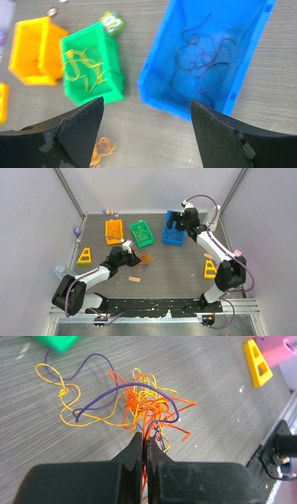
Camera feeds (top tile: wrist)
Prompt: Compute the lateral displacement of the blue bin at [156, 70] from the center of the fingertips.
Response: right by 1.5 cm

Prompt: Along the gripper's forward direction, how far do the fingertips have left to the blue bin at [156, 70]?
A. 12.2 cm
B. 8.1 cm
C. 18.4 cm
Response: A. 12.2 cm

